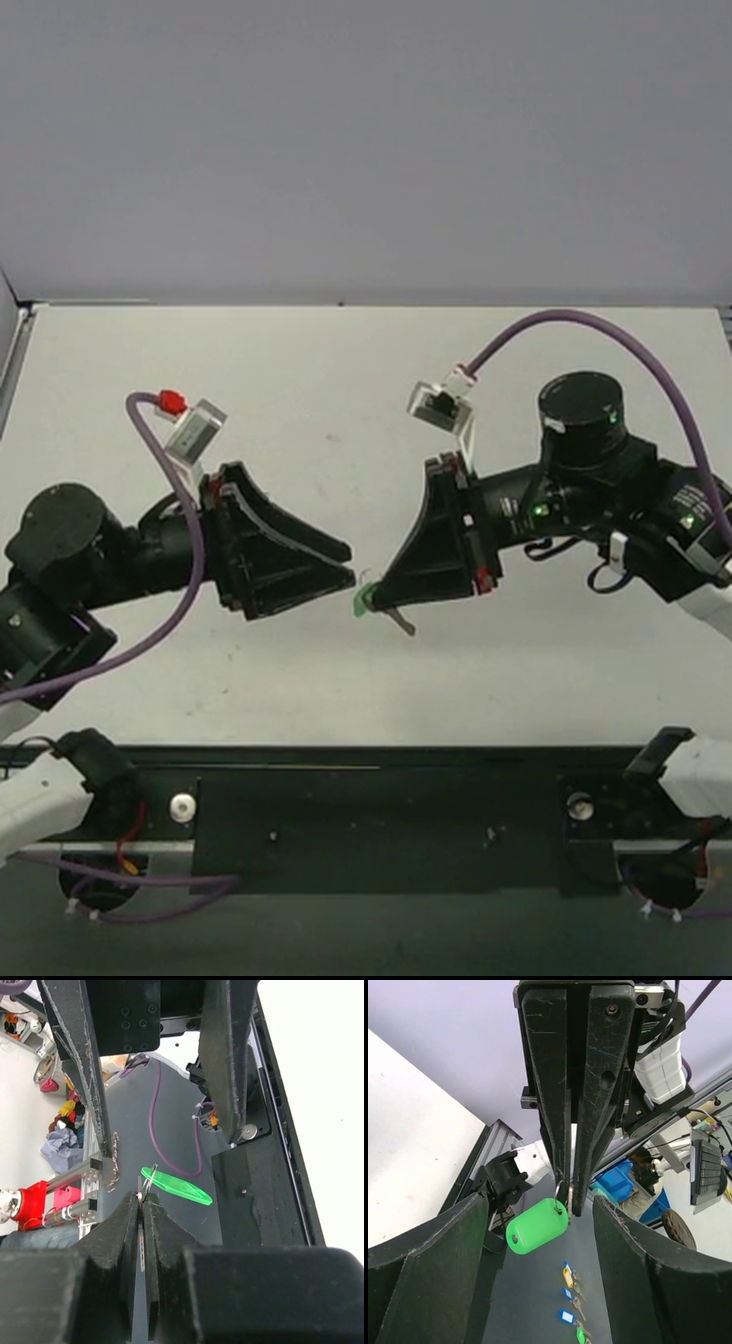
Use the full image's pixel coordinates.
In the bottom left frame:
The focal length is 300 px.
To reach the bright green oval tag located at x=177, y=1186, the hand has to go right.
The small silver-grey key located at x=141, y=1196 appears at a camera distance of 13.8 cm.
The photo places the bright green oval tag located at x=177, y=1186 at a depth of 14.6 cm.
